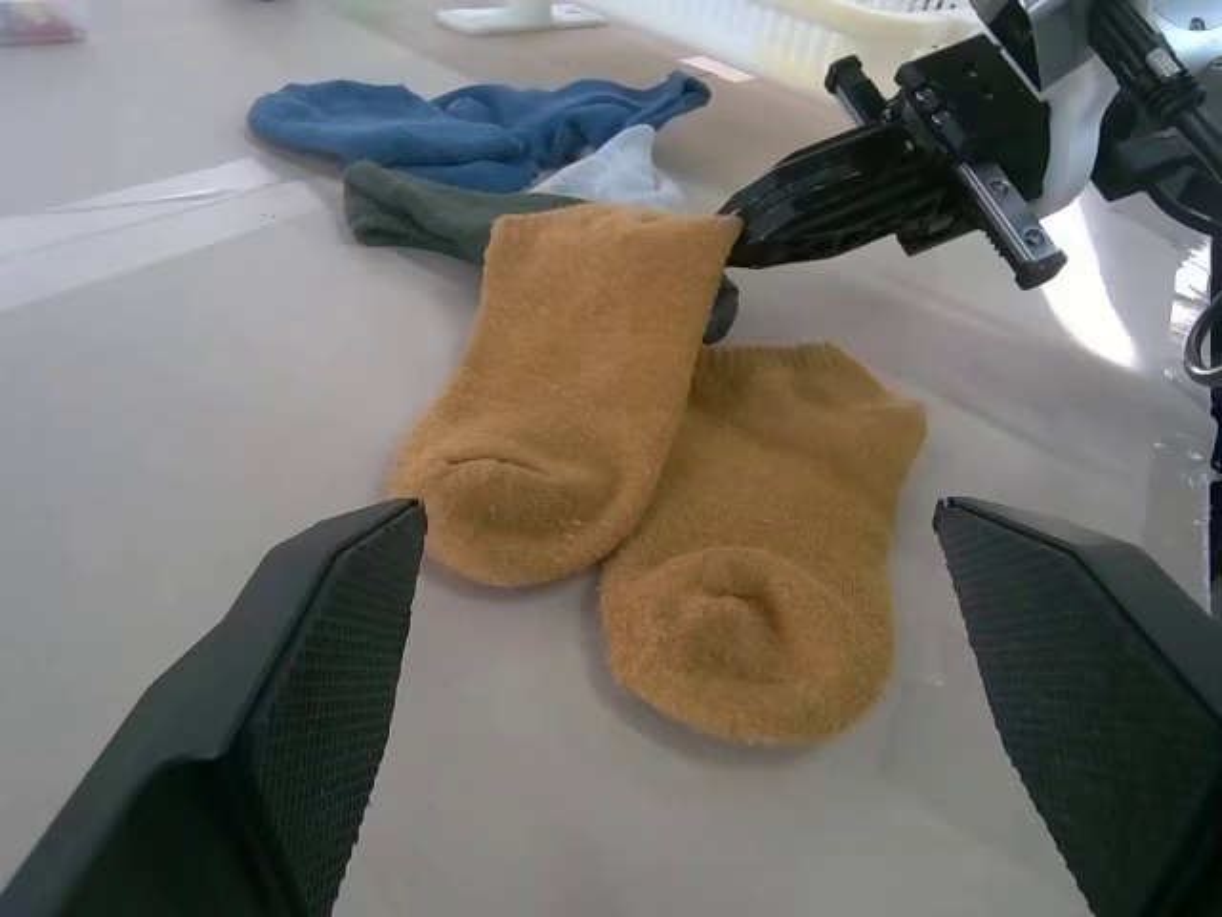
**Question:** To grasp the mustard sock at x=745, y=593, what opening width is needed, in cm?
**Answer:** 7.0 cm.

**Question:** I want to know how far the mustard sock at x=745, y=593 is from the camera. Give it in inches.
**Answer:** 7.1 in.

